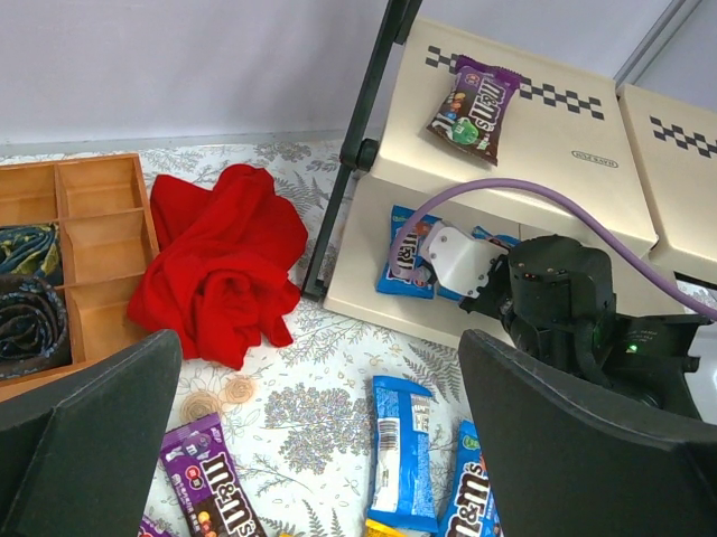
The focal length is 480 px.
Would the purple bag at pixel (211, 487) be in the half of this photo touching the neighbouring image if the neighbour went on the left?

yes

Should the camera swing right or left to bring the purple bag at pixel (211, 487) toward the centre of the view?

left

